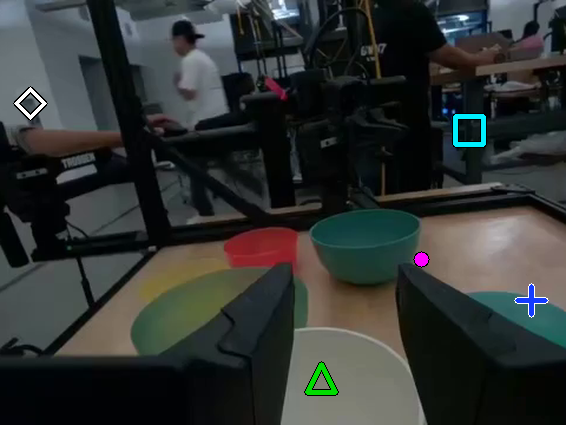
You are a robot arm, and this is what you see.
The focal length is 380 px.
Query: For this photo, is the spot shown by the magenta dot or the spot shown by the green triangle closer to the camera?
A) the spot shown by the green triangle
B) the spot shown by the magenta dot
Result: A)
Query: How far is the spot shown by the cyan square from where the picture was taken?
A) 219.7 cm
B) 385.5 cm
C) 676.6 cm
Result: A)
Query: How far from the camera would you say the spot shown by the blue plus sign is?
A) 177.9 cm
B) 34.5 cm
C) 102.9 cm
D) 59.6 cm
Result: B)
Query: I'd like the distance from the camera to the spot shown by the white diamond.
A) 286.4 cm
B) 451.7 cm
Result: B)
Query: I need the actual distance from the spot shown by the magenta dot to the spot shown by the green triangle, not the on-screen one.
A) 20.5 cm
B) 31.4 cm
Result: B)
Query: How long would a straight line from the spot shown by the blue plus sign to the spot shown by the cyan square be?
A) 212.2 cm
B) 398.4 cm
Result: A)
